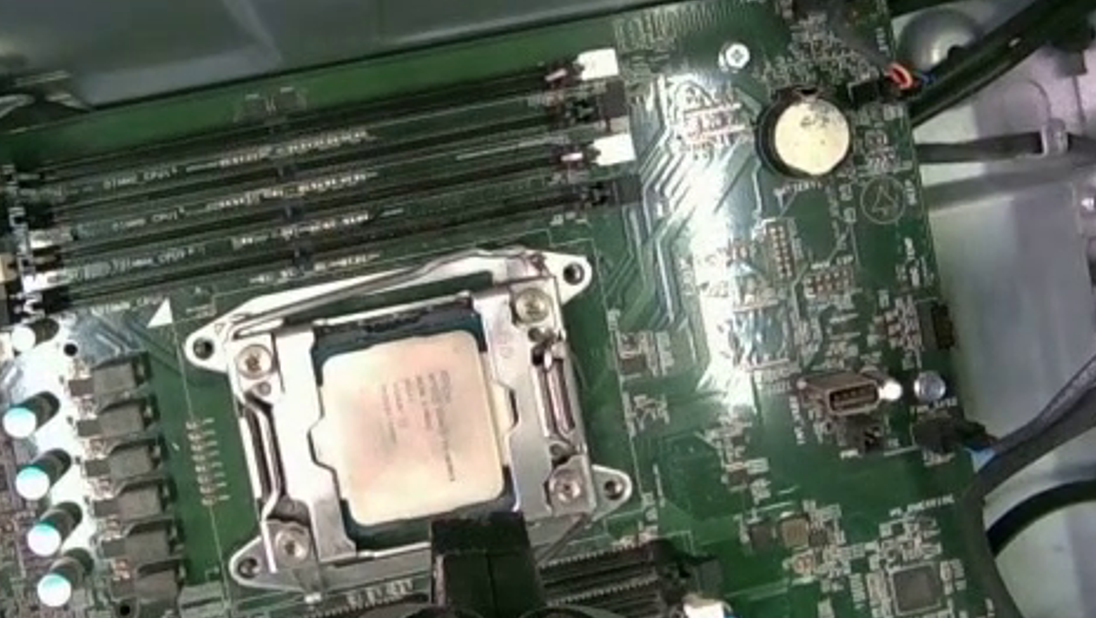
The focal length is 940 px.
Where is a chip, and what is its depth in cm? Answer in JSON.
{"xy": [408, 435], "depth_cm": 22.7}
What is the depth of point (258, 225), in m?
0.231
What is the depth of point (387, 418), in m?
0.227
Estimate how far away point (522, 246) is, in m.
0.233
